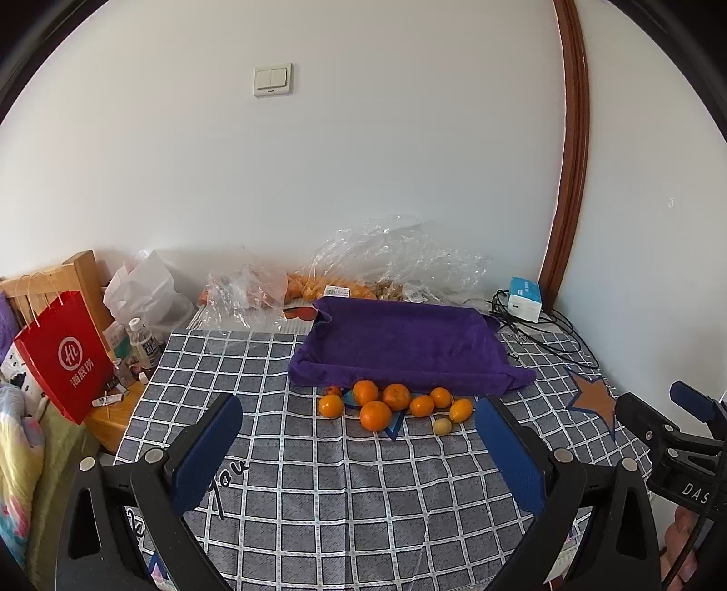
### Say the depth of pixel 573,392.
401 mm.

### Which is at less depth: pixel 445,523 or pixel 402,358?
Pixel 445,523.

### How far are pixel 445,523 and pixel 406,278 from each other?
511 mm.

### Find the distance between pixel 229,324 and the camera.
497 mm.

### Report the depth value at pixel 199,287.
700 mm.

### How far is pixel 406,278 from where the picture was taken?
638 mm.

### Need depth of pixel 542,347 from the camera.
524 mm.

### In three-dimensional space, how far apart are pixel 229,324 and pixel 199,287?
304 mm.

